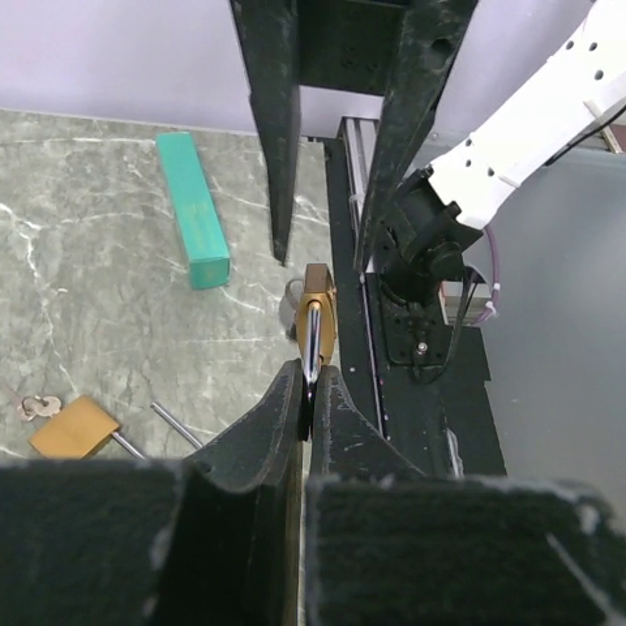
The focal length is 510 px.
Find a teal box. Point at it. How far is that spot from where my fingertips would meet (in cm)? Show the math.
Where the fingertips would meet: pixel (315, 377), depth ≈ 14.9 cm
Teal box: pixel (200, 227), depth ≈ 51.8 cm
Ahead = object depth - fingertip depth = 51.8 - 14.9 = 36.9 cm
Right of the fingertips ≈ -13.2 cm
Down from the fingertips ≈ -10.8 cm
Distance = √(ahead² + right² + down²) = √(36.9² + (-13.2)² + (-10.8)²) = 40.7 cm
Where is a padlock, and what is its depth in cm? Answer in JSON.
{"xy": [78, 431], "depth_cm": 42.5}
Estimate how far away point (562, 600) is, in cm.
2.9
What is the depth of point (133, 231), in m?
0.559
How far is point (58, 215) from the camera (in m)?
0.551
